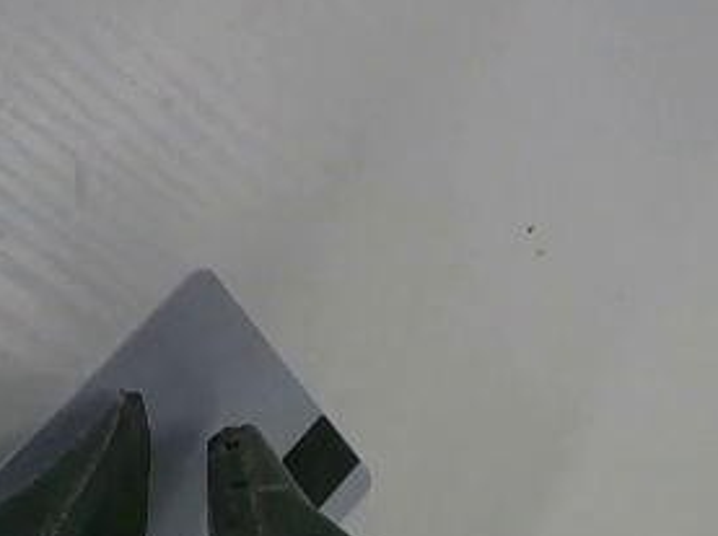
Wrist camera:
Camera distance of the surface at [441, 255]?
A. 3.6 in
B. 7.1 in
B

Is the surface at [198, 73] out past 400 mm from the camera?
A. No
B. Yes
A

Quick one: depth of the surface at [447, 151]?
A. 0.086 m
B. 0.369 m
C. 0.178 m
C

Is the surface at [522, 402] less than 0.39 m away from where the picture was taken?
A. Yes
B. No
A

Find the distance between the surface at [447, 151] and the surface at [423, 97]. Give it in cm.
1.0 cm

